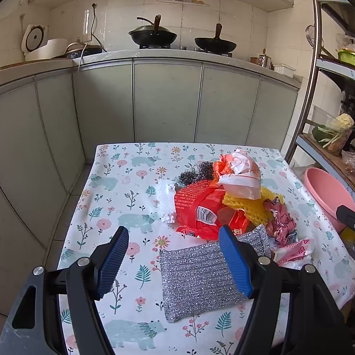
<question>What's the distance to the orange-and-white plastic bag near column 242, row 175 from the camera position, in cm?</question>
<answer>17.7 cm</answer>
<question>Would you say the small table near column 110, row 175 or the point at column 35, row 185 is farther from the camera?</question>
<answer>the point at column 35, row 185</answer>
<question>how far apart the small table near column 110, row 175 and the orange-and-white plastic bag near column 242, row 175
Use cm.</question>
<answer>25.7 cm</answer>
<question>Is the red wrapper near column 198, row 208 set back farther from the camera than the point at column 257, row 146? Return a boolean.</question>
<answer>false</answer>
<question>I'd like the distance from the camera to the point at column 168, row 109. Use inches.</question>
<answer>38.3 in</answer>
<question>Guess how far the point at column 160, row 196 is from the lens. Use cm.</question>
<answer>28.0 cm</answer>
